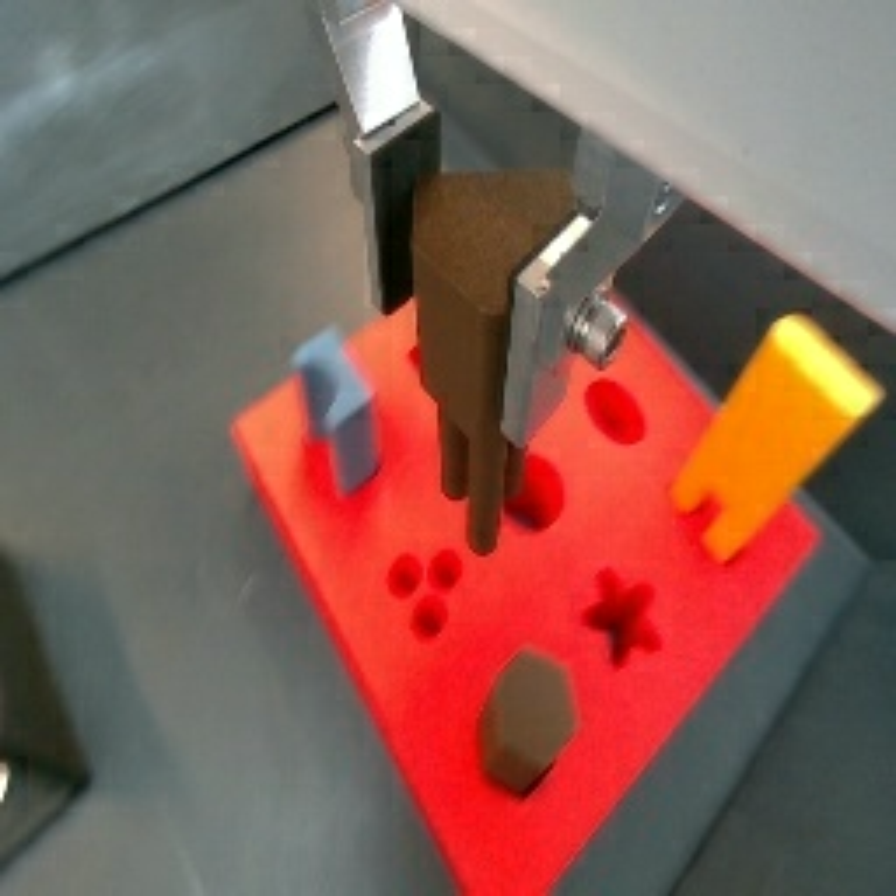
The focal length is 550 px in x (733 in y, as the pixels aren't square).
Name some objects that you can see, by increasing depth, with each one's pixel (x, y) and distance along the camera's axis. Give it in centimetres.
- brown hexagonal block: [474, 229], 13.6 cm
- brown hexagonal block: [530, 715], 19.9 cm
- yellow block: [799, 393], 21.4 cm
- blue block: [337, 400], 25.1 cm
- red board with holes: [593, 565], 27.9 cm

